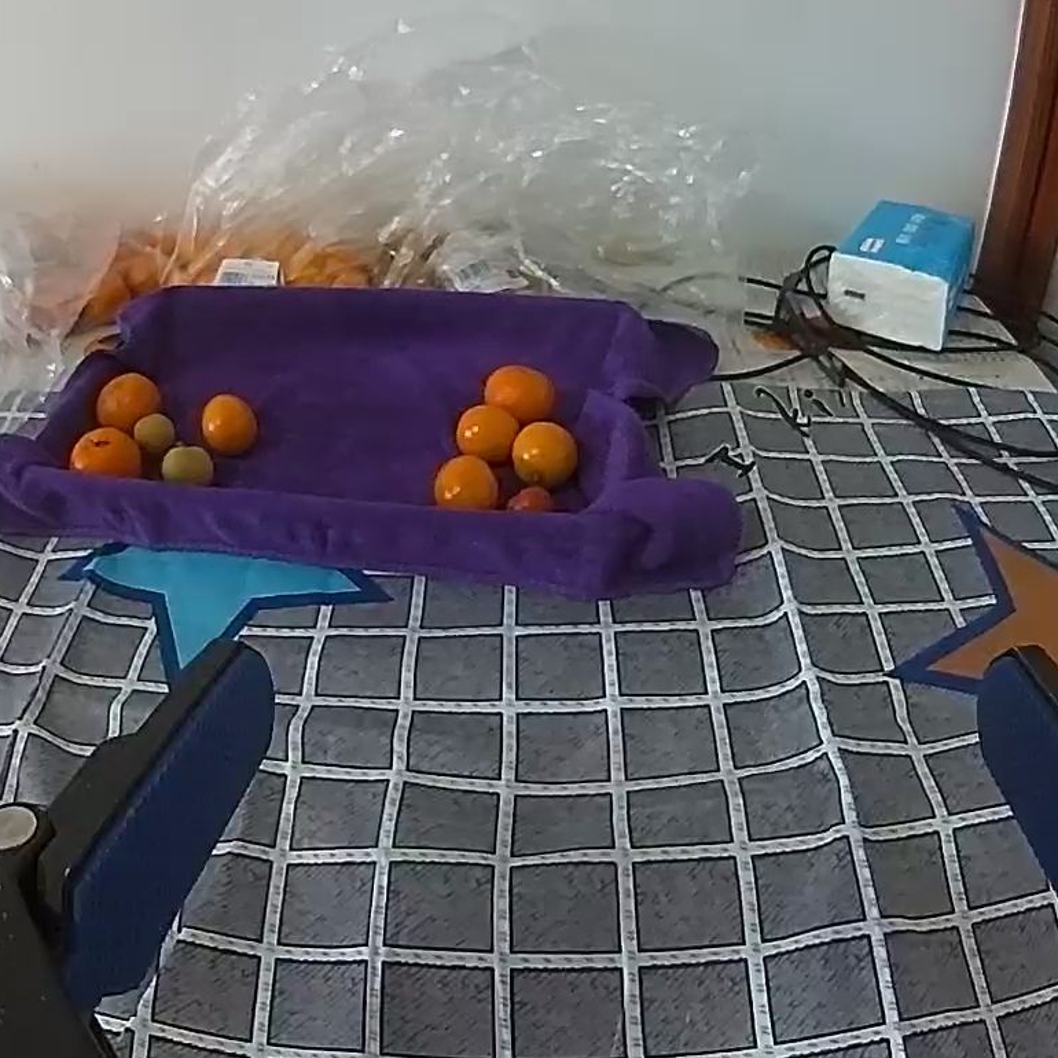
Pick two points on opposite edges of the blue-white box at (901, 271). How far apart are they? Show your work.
Actual size ≈ 9.3 cm
Endpoints: (834, 253), (962, 288)
Apparent size = √((962 - 834)² + (288 - 253)²) = 133 px
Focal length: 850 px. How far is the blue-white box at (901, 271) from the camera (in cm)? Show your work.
Depth = focal length × actual size / apparent size = 850 × 9.3 / 133 = 59.4 cm
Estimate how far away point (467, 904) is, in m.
0.249
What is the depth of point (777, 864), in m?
0.267
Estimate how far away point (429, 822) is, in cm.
27.6
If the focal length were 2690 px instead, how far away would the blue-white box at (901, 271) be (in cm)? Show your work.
Depth = focal length × actual size / apparent size = 2690 × 9.3 / 133 = 188.1 cm
